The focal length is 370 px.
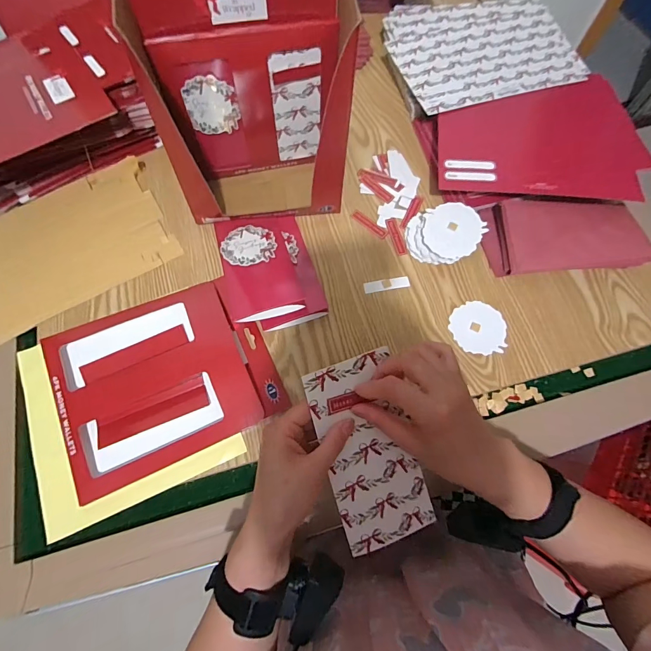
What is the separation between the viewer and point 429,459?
0.961 ft

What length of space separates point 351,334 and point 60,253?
1.277 feet

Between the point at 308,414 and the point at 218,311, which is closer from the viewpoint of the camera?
the point at 308,414

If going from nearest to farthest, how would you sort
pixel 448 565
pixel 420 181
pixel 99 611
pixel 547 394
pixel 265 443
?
pixel 265 443, pixel 448 565, pixel 547 394, pixel 420 181, pixel 99 611

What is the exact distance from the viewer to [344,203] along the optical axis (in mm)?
513

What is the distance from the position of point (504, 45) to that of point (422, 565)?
28.24 inches

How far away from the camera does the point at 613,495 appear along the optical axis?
61.2cm

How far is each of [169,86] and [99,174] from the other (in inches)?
7.99

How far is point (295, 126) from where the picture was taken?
0.465 m

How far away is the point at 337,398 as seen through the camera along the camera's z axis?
31.3cm

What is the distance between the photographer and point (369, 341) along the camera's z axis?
440mm

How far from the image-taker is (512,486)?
0.287 metres

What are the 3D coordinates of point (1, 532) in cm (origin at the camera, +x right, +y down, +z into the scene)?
(-31.4, 20.1, 35.6)

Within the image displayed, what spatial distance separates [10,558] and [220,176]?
18.92 inches

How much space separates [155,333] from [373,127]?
436 millimetres

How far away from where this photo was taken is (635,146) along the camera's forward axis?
1.624 feet

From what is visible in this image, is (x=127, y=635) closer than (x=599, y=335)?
No

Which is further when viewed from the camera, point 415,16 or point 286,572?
point 415,16

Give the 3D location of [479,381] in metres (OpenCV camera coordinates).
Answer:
(0.178, 0.065, 0.424)

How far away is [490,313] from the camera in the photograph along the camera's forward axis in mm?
452

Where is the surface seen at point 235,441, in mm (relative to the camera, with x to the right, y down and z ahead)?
(-97, 125, 394)

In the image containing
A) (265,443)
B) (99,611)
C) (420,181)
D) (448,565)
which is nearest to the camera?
(265,443)

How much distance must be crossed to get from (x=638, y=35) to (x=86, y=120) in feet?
7.278
